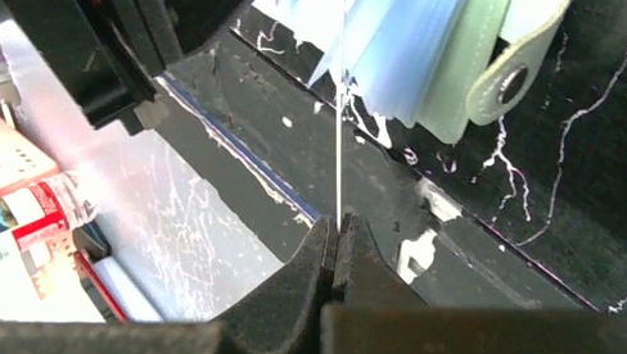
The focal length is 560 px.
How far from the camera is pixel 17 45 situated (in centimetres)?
63.7

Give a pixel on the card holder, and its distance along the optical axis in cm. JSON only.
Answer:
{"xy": [454, 40], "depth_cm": 16.1}

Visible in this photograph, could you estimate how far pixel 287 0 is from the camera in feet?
0.68

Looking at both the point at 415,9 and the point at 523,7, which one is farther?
the point at 415,9

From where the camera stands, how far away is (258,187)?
0.31 metres

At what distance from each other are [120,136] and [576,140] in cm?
40.5

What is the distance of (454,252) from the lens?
208mm

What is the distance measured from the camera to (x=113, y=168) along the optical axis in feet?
1.75

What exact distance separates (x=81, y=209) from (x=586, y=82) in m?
0.62

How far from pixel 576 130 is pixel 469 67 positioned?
36mm

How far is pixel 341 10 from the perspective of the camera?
0.616 ft

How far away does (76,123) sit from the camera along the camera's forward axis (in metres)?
0.57

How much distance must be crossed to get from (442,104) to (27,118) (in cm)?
72.0

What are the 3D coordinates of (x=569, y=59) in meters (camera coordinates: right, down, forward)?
(0.067, -0.031, 0.139)

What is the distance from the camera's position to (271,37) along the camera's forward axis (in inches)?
9.56

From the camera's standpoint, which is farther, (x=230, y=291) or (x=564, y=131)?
(x=230, y=291)

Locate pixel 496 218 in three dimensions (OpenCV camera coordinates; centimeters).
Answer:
(6.2, 1.4, 18.2)

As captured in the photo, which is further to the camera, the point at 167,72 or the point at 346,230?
the point at 167,72
